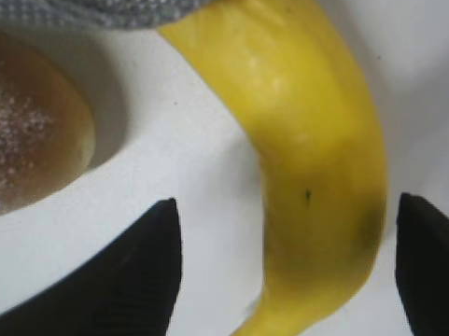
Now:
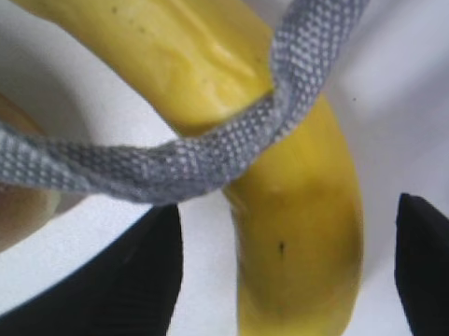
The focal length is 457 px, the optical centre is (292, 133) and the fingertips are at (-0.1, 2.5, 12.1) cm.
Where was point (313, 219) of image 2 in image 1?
[338, 169]
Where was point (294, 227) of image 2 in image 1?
[320, 176]
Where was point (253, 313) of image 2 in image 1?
[279, 260]
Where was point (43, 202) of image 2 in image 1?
[79, 152]
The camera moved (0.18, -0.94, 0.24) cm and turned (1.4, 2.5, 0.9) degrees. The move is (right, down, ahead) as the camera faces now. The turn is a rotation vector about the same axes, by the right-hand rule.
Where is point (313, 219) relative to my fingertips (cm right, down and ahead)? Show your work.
Same point in image 1: (338, 169)
Lens distortion: small
Corrected for the turn = (338, 169) rotated by (-1.4, -2.5, -0.9) degrees = (319, 180)
Parallax in y = 180 - 219 = -39 px
Pixels from centre = 180 - 133 = 47 px
Depth = (focal length * move down - pixels from centre * move ahead) / parallax = (457 * (-0.94) - 47 * 0.24) / (-39) = (-429.58 - 11.28) / (-39) = -440.86 / (-39) = 11.3 cm
Right of the camera = (x - centre x) * depth / focal length = (313 - 292) * 11.3 / 457 = 0.5 cm
Down from the camera = (y - centre y) * depth / focal length = (219 - 133) * 11.3 / 457 = 2.1 cm
Offset = (right, down, depth) - fingertips = (0.5, 2.1, 11.3) - (-0.1, 2.5, 12.1) = (0.6, -0.4, -0.8) cm
Between the fingers? yes
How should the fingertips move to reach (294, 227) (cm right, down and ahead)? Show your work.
Same point in image 1: (320, 176)
Lens distortion: small
Corrected for the turn = (320, 176) rotated by (-1.4, -2.5, -0.9) degrees = (301, 187)
Parallax in y = 187 - 227 = -40 px
Pixels from centre = 187 - 133 = 54 px
Depth = (focal length * move down - pixels from centre * move ahead) / parallax = (457 * (-0.94) - 54 * 0.24) / (-40) = (-429.58 - 12.96) / (-40) = -442.54 / (-40) = 11.1 cm
Right of the camera = (x - centre x) * depth / focal length = (294 - 292) * 11.1 / 457 = 0.0 cm
Down from the camera = (y - centre y) * depth / focal length = (227 - 133) * 11.1 / 457 = 2.3 cm
Offset = (right, down, depth) - fingertips = (0.0, 2.3, 11.1) - (-0.1, 2.5, 12.1) = (0.1, -0.2, -1.0) cm
Between the fingers? yes
